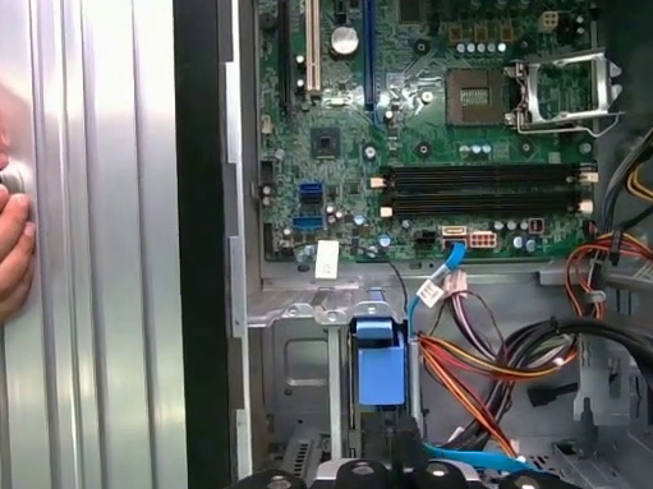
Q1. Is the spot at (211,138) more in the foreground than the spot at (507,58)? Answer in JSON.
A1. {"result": true}

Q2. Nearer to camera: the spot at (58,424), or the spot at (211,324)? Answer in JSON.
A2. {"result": "spot at (211,324)"}

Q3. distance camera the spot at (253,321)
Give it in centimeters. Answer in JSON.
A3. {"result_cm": 24.1}

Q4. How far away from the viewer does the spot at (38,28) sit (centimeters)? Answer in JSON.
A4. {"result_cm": 40.1}

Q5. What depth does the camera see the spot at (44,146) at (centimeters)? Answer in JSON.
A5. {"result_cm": 40.5}

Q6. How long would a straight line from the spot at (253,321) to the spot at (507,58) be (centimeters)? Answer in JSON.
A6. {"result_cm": 26.8}

